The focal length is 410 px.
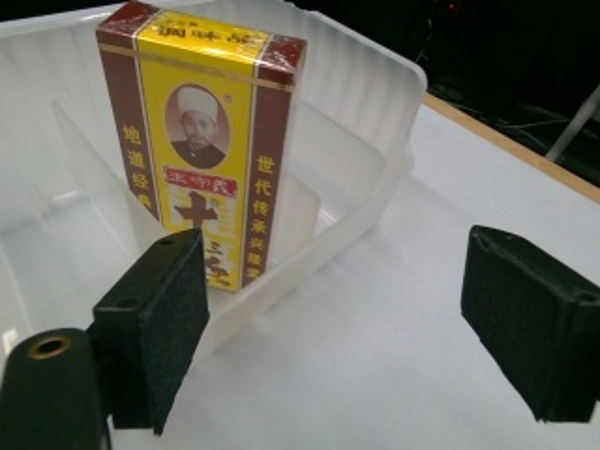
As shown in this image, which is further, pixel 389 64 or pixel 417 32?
pixel 417 32

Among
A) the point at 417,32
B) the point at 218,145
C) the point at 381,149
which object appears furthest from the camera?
the point at 417,32

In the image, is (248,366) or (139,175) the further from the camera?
(248,366)

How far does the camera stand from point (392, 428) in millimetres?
179

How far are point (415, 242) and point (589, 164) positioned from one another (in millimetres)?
1754

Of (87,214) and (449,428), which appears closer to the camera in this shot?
(449,428)

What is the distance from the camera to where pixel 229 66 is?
116 mm

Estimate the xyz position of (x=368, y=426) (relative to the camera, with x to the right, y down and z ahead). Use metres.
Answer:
(0.030, 0.088, 0.178)

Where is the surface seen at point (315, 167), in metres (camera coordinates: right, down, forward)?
(0.009, -0.034, 0.239)

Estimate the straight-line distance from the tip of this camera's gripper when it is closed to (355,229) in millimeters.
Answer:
107

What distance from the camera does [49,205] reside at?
223mm

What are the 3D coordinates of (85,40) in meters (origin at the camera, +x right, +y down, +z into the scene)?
(-0.103, -0.088, 0.194)

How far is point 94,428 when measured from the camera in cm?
4.8

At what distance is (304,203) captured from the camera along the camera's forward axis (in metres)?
0.180

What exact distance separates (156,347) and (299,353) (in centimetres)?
13.5

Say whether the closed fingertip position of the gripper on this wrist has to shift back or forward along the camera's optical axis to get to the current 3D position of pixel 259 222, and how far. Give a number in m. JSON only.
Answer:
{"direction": "forward", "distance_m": 0.050}

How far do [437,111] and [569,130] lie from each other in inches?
51.24

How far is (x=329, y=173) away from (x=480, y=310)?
15.6 cm

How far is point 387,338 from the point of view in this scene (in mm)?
208

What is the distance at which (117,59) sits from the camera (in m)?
0.119

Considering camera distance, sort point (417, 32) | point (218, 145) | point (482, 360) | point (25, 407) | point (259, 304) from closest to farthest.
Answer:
point (25, 407) → point (218, 145) → point (259, 304) → point (482, 360) → point (417, 32)

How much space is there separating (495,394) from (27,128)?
0.262m

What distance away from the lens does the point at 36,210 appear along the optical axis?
0.219 m

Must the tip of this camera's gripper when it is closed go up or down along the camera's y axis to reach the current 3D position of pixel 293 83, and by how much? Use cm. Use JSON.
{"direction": "up", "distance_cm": 4.7}

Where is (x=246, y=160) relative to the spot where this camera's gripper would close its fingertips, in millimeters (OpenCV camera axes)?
(-27, -29, 28)

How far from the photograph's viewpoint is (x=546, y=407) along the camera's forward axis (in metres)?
0.070

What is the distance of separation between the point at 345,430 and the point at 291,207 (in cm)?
10.0
